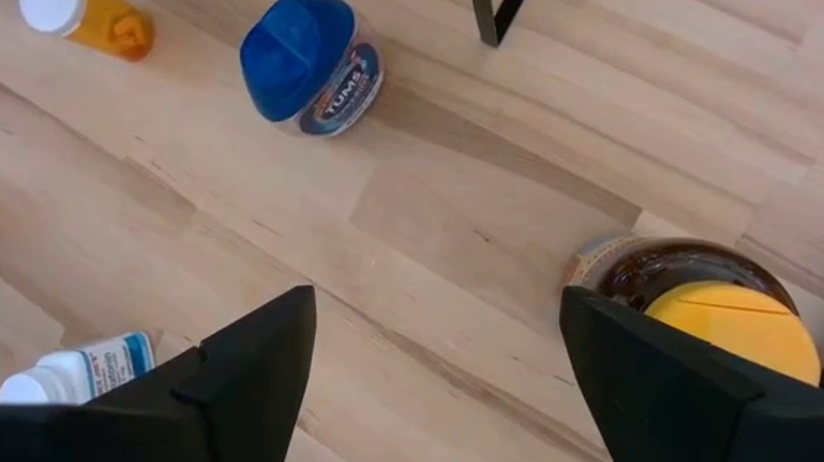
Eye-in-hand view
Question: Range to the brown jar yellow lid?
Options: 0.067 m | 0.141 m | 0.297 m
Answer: 0.141 m

